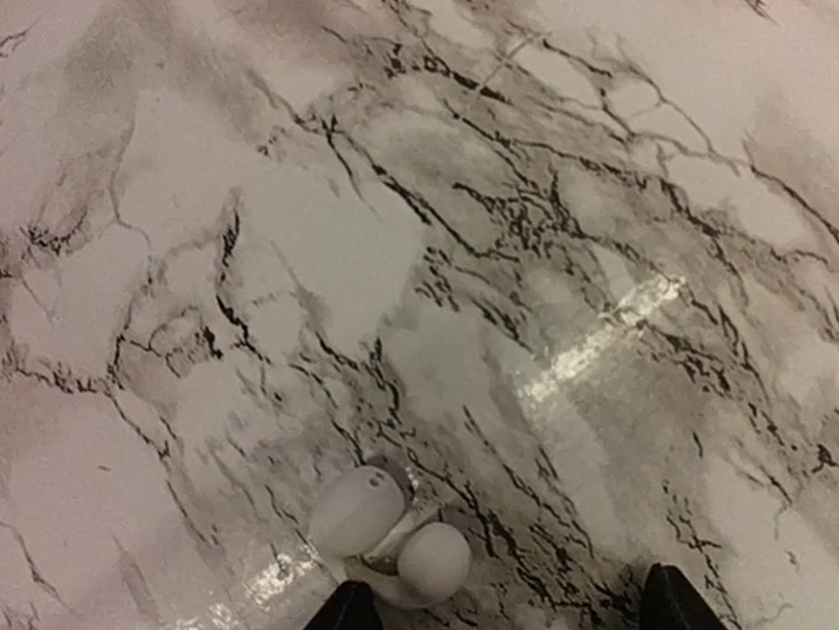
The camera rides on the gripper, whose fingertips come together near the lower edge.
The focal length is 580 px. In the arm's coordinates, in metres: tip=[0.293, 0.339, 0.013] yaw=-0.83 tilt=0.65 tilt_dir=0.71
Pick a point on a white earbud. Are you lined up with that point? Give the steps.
White earbud: pixel (363, 503)
Where the gripper would land, going straight down: (495, 603)
Error right in the picture ≈ -0.023 m
Error up in the picture ≈ 0.020 m
Picture right, in the arm's axes = (cos(yaw), sin(yaw)) = (cos(-0.83), sin(-0.83)) = (0.675, -0.738)
Picture up, in the arm's axes = (-sin(yaw), cos(yaw)) = (0.738, 0.675)
Move = error right * picture right + error up * picture up = -0.023 * (0.675, -0.738) + 0.020 * (0.738, 0.675) = (-0.001, 0.030) m
New position = tip + move = (0.293, 0.339) + (-0.001, 0.030) = (0.292, 0.369) m
Length of the move = sqrt((-0.001)^2 + 0.030^2) = 0.030 m
Lined up (within 0.02 m)? 0.030 >= 0.02, so no
